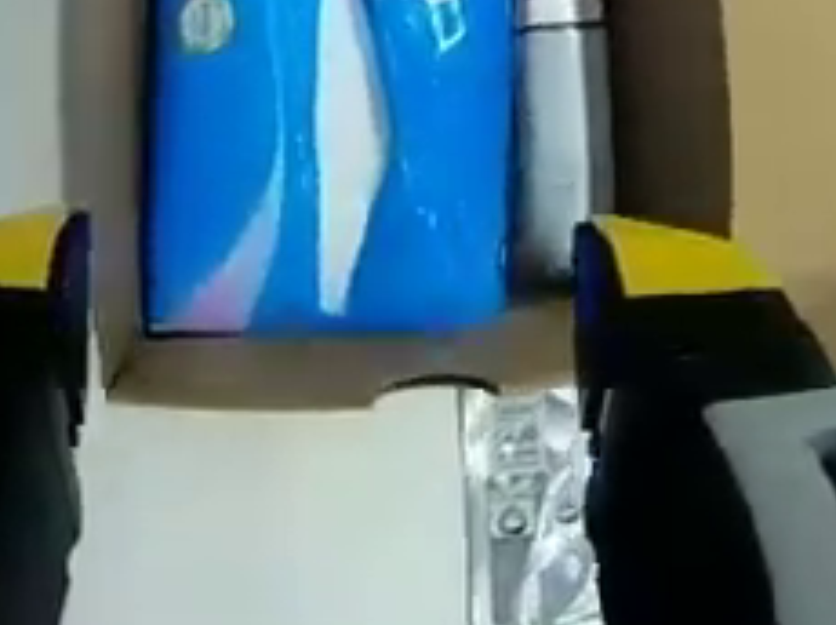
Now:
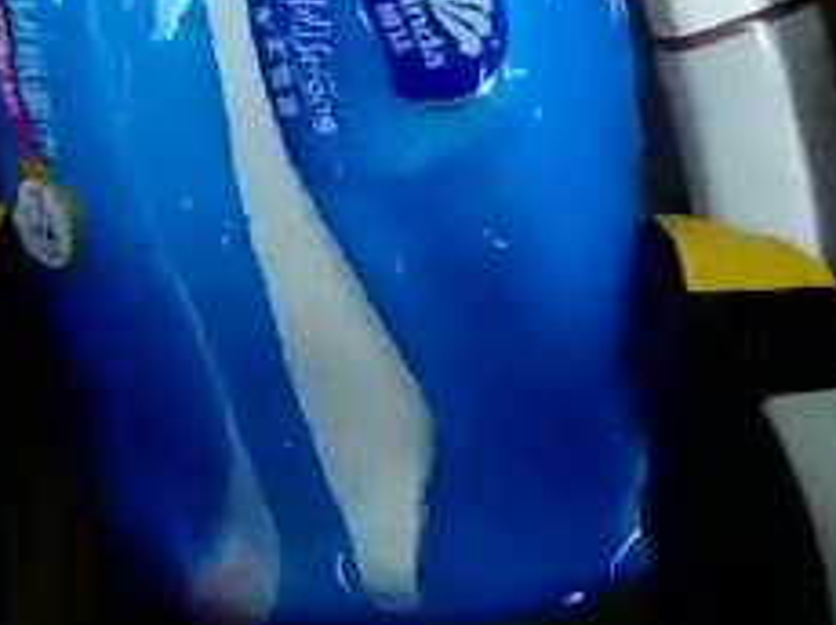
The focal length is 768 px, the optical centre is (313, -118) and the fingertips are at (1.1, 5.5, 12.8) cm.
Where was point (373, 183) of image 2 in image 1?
[390, 26]
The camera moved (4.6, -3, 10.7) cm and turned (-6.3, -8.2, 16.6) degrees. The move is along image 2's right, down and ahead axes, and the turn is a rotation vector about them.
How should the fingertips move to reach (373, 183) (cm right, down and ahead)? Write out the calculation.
In image 1: (390, 26)
Lens distortion: large, but it mostly cancels out here
Without the rotation = (390, 26) rotated by (6.3, 8.2, -16.6) degrees = (527, -100)
Parallax in y = -100 - 183 = -283 px
Pixels from centre = -100 - (-118) = 18 px
Depth = (focal length * move down - pixels from centre * move ahead) / parallax = (768 * (-3) - 18 * 10.7) / (-283) = (-2304 - 192.6) / (-283) = -2496.6 / (-283) = 8.8 cm
Right of the camera ≈ 0.7 cm
Down from the camera ≈ 3.6 cm
From the fingertips = (right, down, depth) - fingertips = (0.7, 3.6, 8.8) - (1.1, 5.5, 12.8) = (-0.4, -1.9, -4.0) cm
If I closed now, would that point be between the fingertips? no
